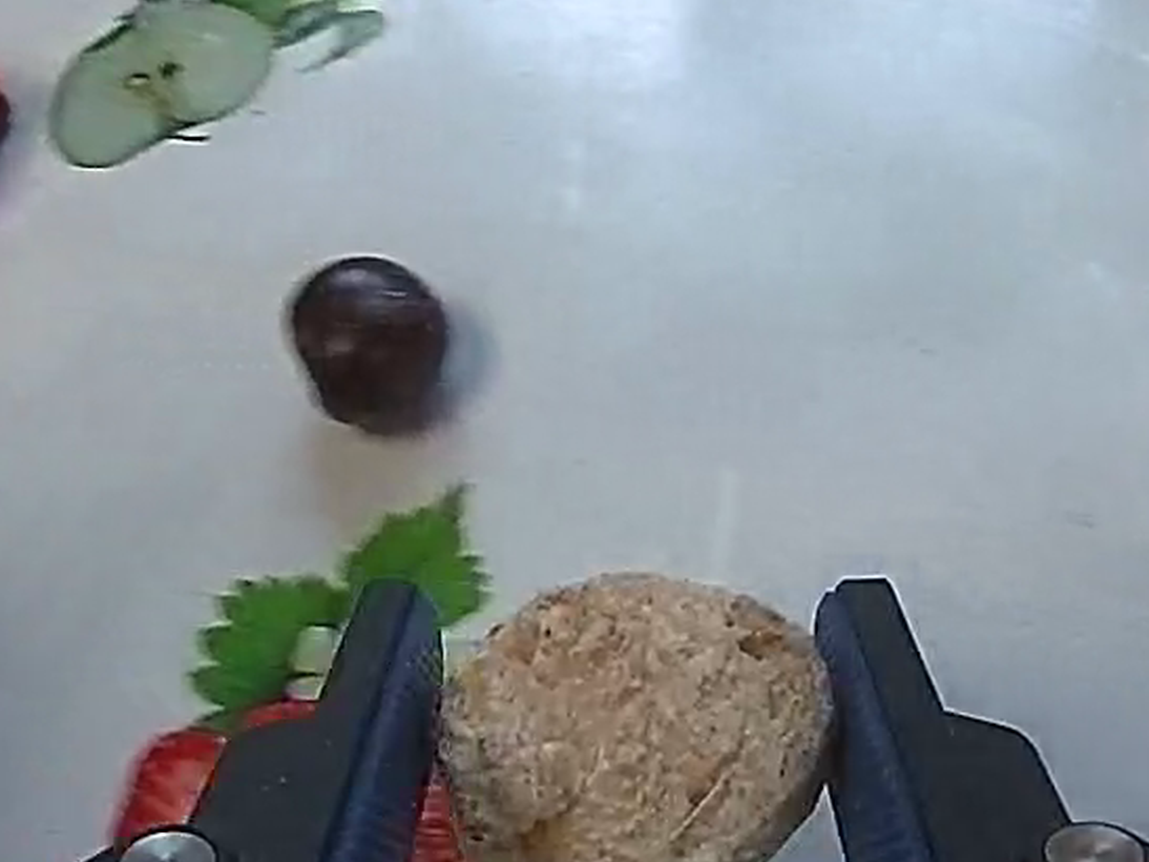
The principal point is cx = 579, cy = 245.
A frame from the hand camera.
Report the vector from the camera to the dark plum as three numbers in cm, with axes x forward, y left, z up. Answer: (20.1, 3.9, -0.9)
Hey, could you tell me where the tan crumbly chunk sits relative to the gripper camera? Give me x, y, z in cm, with the axes defined as x forward, y left, z up. Answer: (10.3, -0.2, -3.9)
